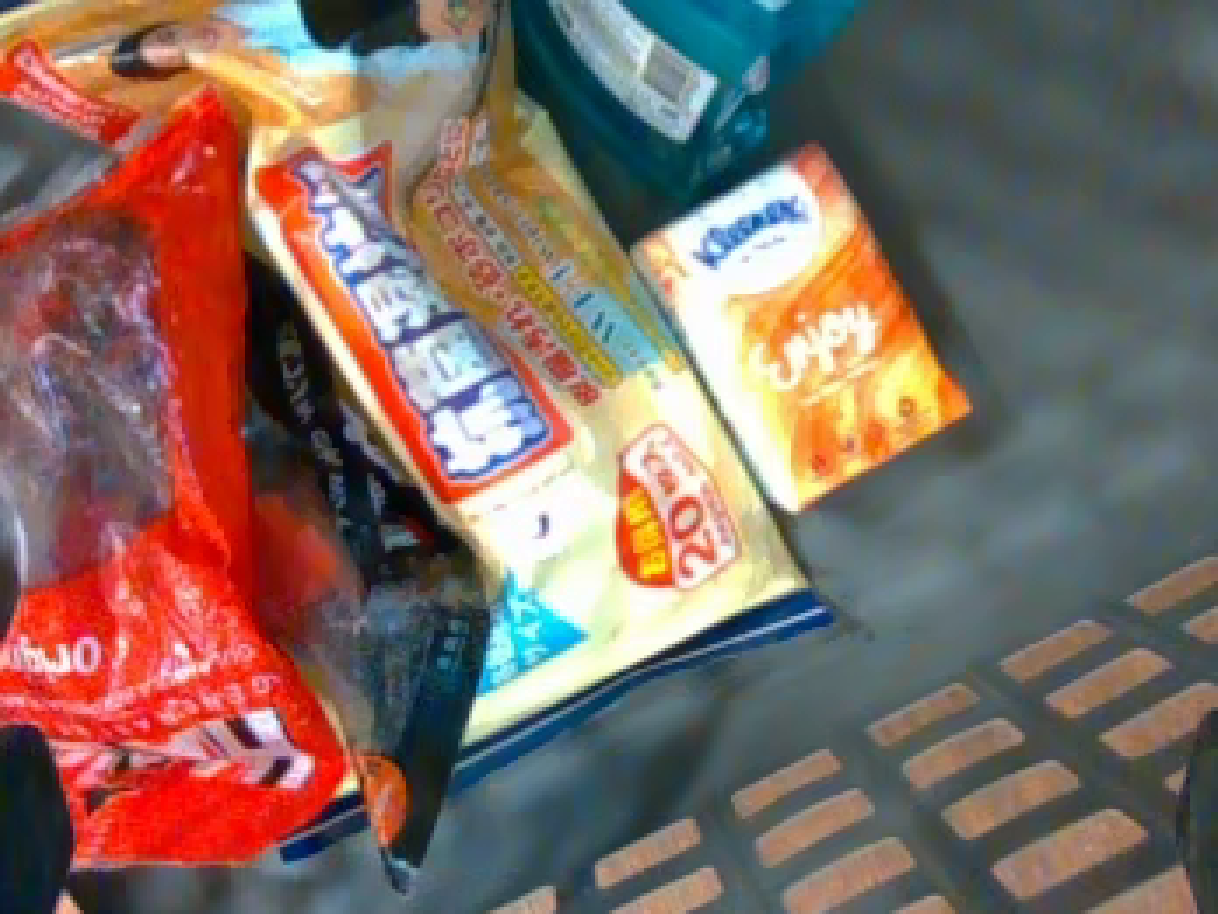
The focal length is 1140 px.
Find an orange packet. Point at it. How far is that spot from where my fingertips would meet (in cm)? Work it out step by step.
Where the fingertips would meet: pixel (621, 782), depth ≈ 9.5 cm
Orange packet: pixel (764, 271), depth ≈ 25.9 cm
Forward = object depth − fingertip depth = 25.9 − 9.5 = 16.4 cm
Right of the fingertips ≈ 3.1 cm
Down from the fingertips ≈ -5.8 cm
Total distance = √(forward² + right² + down²) = √(16.4² + 3.1² + (-5.8)²) = 17.7 cm
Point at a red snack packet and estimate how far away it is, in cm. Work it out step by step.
Location: (75, 341)
Edges: (56, 209), (191, 864)
Size in the image = √((191 − 56)² + (864 − 209)²) = 669 px
True size ≈ 12.8 cm
Distance = focal length × true size / size in the image = 1140 × 12.8 / 669 = 21.8 cm
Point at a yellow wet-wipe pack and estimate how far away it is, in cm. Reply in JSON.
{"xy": [439, 243], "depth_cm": 24.8}
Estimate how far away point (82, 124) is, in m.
0.23
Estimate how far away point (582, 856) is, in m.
0.28
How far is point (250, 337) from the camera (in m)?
0.25
